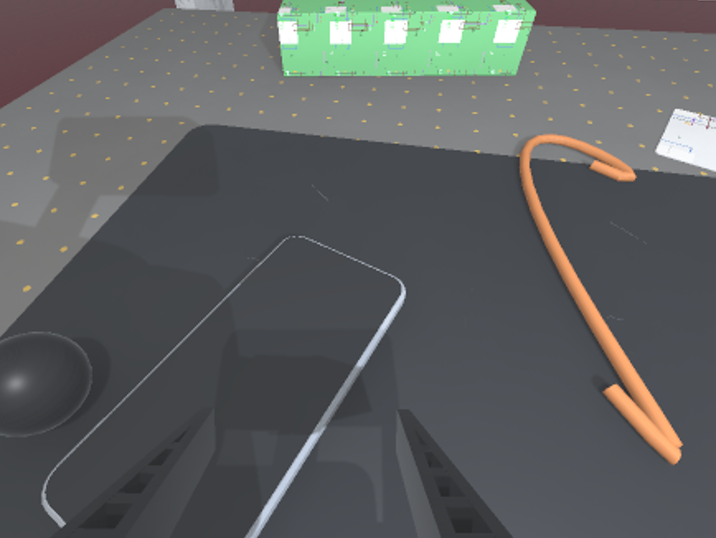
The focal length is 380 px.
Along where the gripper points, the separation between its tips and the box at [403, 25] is 0.248 metres.
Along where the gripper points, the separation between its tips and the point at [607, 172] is 0.145 metres.
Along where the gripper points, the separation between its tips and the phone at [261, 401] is 0.025 metres.
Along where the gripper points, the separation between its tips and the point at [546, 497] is 0.005 metres.
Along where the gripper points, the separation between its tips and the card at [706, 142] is 0.179 metres.
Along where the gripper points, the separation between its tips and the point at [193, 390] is 0.029 metres.
